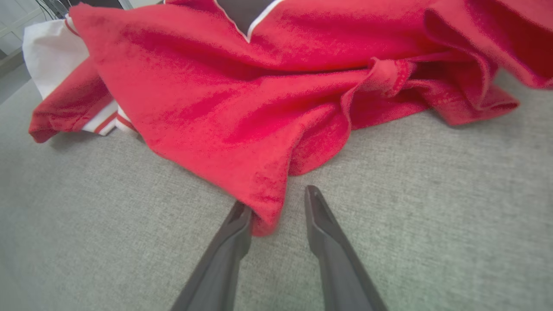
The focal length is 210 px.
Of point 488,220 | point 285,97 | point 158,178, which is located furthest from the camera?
point 158,178

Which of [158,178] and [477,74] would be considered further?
[158,178]

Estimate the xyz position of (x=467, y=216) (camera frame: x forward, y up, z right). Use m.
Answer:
(0.085, -0.018, 0.080)

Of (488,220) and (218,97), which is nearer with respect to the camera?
(488,220)

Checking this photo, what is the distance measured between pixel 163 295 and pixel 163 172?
3.00 inches

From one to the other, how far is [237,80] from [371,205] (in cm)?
11.2

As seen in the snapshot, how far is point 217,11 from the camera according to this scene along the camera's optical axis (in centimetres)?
14.1

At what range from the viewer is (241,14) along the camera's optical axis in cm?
13.3

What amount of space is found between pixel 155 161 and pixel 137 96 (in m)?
0.044

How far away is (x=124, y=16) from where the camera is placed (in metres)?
0.130

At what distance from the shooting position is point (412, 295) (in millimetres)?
79

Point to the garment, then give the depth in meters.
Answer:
[224,108], 0.130 meters

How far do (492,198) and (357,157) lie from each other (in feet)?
0.190

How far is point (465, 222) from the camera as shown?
0.085m

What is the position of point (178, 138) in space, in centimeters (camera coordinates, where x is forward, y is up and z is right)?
(12.9, 2.0, -5.8)

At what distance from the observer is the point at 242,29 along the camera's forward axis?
0.133 meters

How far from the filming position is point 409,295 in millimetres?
80

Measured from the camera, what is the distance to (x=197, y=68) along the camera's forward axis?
0.138 m
